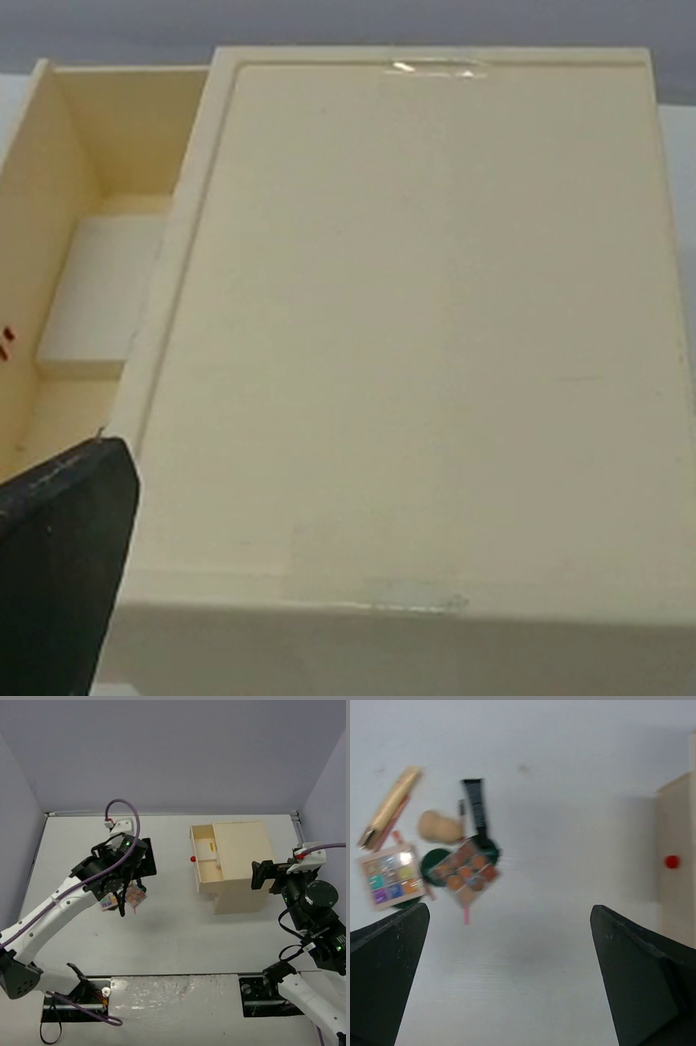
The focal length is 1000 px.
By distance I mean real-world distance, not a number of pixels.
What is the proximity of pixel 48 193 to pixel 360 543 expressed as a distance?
21.6 cm

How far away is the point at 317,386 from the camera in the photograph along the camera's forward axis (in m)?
0.293

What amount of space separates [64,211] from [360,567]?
22.4cm

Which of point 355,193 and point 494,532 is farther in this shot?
point 355,193

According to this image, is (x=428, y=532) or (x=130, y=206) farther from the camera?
(x=130, y=206)

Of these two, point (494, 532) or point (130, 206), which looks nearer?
point (494, 532)

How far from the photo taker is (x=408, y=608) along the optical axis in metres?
0.251

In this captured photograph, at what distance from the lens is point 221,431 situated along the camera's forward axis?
28.8 centimetres

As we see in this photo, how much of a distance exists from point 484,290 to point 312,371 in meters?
0.059

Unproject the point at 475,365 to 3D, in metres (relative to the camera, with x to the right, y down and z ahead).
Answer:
(0.037, 0.005, 0.291)

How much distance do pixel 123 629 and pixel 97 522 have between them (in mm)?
147

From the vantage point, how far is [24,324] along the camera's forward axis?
1.231 feet

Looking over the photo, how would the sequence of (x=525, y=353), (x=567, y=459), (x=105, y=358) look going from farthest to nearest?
(x=105, y=358) > (x=525, y=353) > (x=567, y=459)

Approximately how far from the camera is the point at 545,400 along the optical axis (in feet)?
0.923

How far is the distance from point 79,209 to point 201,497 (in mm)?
193

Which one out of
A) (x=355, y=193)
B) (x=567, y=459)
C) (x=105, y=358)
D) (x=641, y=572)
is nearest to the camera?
(x=641, y=572)

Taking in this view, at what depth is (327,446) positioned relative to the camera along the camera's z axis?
0.281 m

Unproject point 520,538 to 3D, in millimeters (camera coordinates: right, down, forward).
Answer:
(45, 49, 258)

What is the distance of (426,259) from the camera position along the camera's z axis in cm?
31.7

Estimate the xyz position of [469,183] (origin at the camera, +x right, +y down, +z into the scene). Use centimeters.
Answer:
(4.1, -5.6, 33.5)

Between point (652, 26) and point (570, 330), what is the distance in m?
0.465

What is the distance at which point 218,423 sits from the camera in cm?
29.0

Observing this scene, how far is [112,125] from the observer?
412mm
